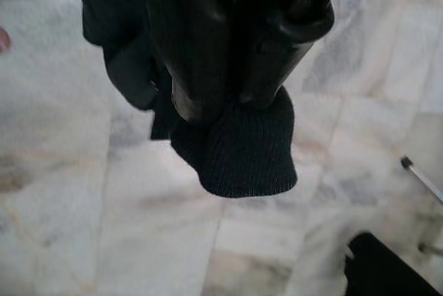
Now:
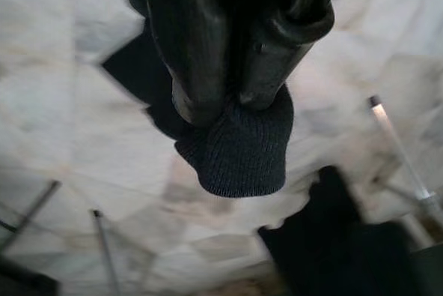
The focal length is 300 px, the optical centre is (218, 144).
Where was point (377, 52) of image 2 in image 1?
[401, 114]
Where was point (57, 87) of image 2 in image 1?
[86, 189]
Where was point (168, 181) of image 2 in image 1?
[204, 285]
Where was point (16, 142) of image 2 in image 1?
[32, 260]
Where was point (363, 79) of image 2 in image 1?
[393, 141]
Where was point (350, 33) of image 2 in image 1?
[374, 100]
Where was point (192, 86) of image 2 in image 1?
on the gripper
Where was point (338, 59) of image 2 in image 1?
[367, 125]
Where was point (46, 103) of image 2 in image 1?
[71, 209]
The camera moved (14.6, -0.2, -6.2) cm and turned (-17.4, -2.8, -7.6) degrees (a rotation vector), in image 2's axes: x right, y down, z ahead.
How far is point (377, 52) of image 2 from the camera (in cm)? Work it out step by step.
Match in image 1: (401, 114)
Lens distortion: small
Corrected for the turn = (401, 114) rotated by (17.4, 2.8, 7.6) degrees = (445, 43)
Disparity in x = 445 − 377 = 68 px
Pixels from centre = 445 − 218 = 227 px
Depth = (focal length × move right − pixels from centre × move ahead) ÷ disparity = (300 × 14.6 − 227 × (-6.2)) ÷ 68 = (4380 − (-1407.4)) ÷ 68 = 5787.4 ÷ 68 = 85.1 cm
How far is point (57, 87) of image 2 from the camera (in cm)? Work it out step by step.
Match in image 1: (86, 189)
Lens distortion: small
Corrected for the turn = (86, 189) rotated by (17.4, 2.8, 7.6) degrees = (103, 81)
Disparity in x = 103 − 57 = 46 px
Pixels from centre = 103 − 218 = -115 px
Depth = (focal length × move right − pixels from centre × move ahead) ÷ disparity = (300 × 14.6 − (-115) × (-6.2)) ÷ 46 = (4380 − 713) ÷ 46 = 3667 ÷ 46 = 79.7 cm
